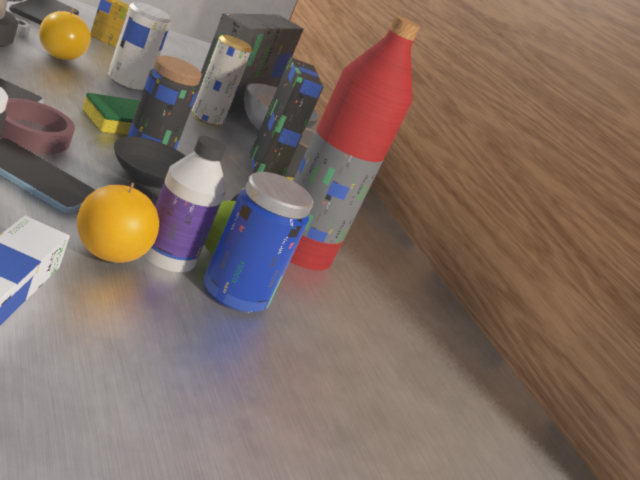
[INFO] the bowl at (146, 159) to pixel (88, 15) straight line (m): 0.590
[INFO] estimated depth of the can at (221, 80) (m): 1.256
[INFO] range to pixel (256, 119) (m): 1.332
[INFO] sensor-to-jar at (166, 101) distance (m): 1.053
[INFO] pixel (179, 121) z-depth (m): 1.077
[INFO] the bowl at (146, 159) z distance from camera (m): 1.066
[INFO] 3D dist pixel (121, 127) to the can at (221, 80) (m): 0.208
